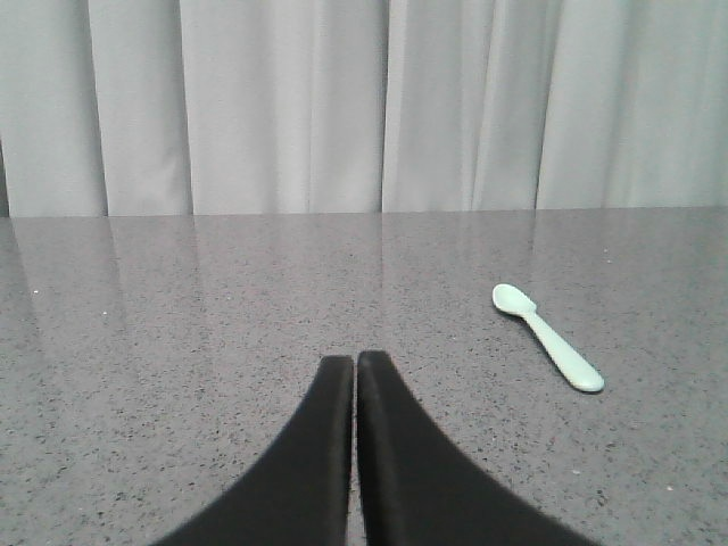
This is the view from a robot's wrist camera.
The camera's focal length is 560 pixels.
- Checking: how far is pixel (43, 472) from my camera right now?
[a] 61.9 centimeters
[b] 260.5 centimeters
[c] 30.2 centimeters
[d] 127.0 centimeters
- c
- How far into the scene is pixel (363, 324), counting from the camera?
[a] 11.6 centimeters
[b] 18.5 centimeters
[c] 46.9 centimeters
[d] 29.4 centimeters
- c
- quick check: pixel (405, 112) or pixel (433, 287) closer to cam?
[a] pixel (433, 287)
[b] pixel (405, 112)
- a
